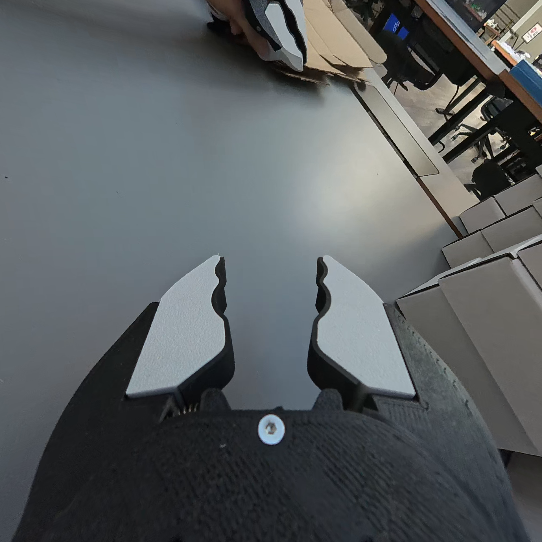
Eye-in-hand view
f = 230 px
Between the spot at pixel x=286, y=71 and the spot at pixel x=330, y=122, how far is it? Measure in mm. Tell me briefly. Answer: The distance is about 106 mm.
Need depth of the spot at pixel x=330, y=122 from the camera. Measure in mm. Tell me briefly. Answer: Estimated at 370 mm.
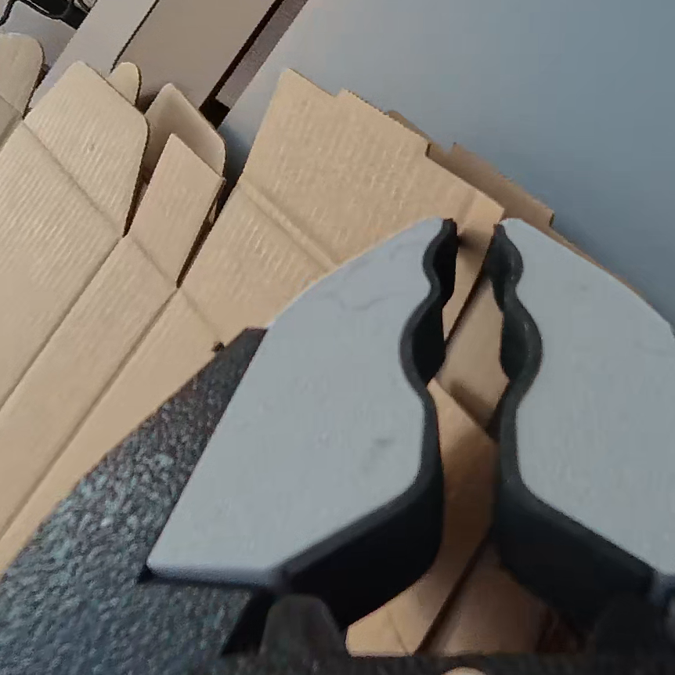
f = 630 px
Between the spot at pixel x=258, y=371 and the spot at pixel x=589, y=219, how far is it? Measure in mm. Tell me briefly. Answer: The distance is about 99 mm.
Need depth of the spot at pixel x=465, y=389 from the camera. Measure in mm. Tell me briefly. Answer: Estimated at 143 mm.
